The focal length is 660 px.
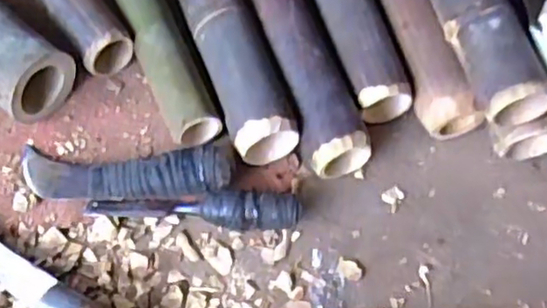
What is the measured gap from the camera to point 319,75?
643 millimetres

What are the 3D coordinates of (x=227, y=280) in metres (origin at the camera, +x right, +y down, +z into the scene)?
(-0.043, 0.115, 0.594)

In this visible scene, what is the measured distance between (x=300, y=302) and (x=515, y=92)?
25.1 centimetres

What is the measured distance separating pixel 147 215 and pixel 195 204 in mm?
49

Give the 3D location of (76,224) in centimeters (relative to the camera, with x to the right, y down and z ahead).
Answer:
(-18.7, 6.7, 60.4)

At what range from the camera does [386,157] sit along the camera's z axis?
67.0cm

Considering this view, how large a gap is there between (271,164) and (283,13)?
0.149m

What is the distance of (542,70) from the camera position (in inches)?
23.23

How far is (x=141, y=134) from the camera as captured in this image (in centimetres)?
65.4

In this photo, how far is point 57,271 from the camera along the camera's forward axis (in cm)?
57.3

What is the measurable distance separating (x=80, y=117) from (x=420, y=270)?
35.9 cm

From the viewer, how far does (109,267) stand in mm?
587

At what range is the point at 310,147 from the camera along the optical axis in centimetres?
62.4

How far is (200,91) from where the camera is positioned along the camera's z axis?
631 mm

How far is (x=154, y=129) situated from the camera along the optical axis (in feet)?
2.149

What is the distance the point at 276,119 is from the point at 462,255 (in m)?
0.209

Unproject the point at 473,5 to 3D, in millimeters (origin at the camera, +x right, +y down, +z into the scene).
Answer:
(169, -127, 620)

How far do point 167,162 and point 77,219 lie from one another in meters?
0.102
